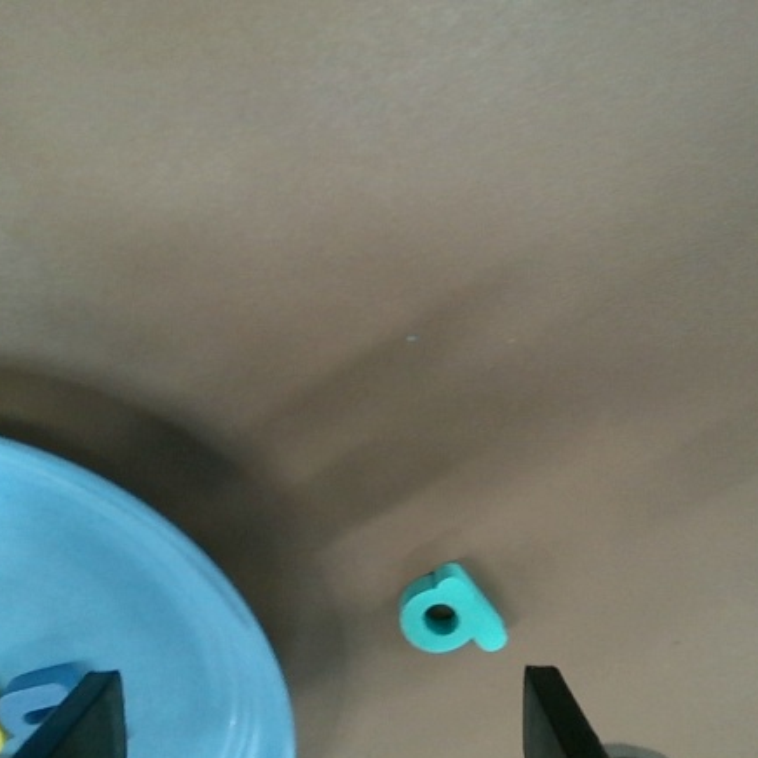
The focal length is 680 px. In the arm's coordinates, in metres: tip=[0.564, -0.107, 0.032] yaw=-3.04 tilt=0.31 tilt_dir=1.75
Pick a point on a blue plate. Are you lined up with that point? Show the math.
Blue plate: pixel (138, 575)
Where the gripper would land: (330, 582)
Error right in the image ≈ -0.056 m
Error up in the image ≈ 0.008 m
Image right, in the arm's axes = (cos(yaw), sin(yaw)) = (cos(-3.04), sin(-3.04)) = (-0.995, -0.101)
Image up, in the arm's axes = (-sin(yaw), cos(yaw)) = (0.101, -0.995)
Move = error right × image right + error up × image up = -0.056 × (-0.995, -0.101) + 0.008 × (0.101, -0.995) = (0.057, -0.002) m
New position = tip + move = (0.564, -0.107) + (0.057, -0.002) = (0.621, -0.109) m
Distance to move = √(0.057² + (-0.002)²) = 0.057 m
Lined up (within 0.02 m)? 0.057 ≥ 0.02, so no
